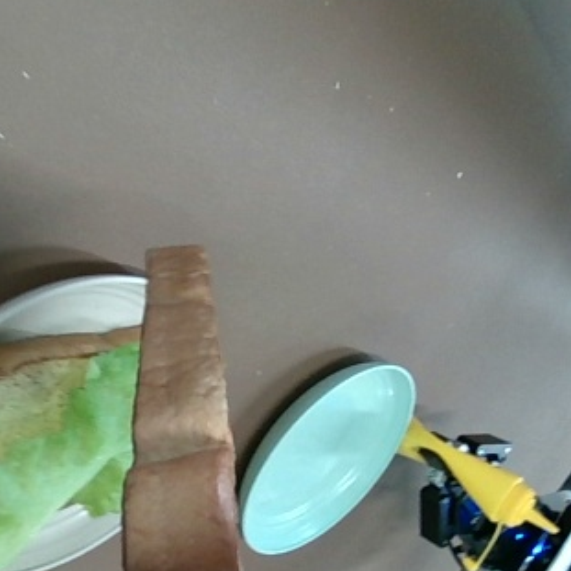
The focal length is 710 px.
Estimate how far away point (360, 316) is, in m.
0.56
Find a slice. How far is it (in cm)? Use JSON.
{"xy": [182, 568], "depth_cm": 12.0}
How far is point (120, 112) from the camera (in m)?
0.32
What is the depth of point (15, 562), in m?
0.41
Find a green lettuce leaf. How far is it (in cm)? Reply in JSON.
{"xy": [52, 470], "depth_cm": 34.3}
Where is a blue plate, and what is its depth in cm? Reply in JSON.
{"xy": [333, 443], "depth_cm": 62.8}
